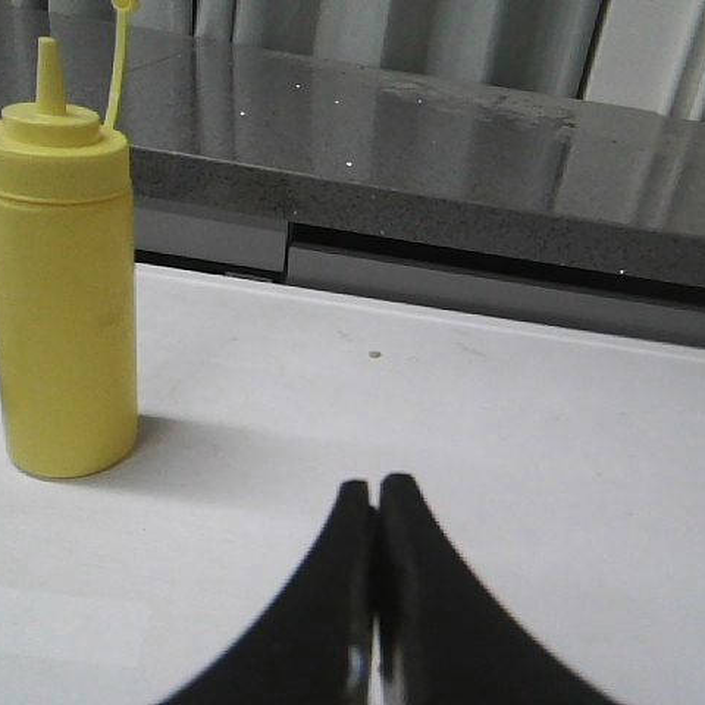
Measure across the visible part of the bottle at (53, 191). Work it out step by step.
Actual span ~ 19.8 cm
Opposite edges: (44, 37), (71, 477)
Apparent span = sqrt((71 - 44)**2 + (477 - 37)**2) = 441 px
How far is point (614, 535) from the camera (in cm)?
38.0
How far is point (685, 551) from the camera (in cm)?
37.7
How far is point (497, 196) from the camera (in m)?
0.57
